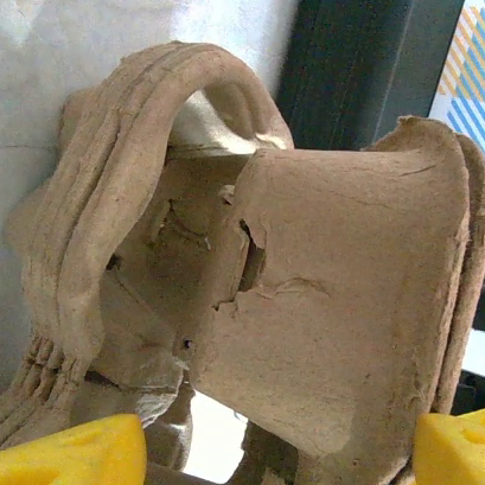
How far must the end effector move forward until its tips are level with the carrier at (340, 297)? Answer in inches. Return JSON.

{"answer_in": 0.9}

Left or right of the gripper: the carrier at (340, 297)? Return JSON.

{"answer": "right"}

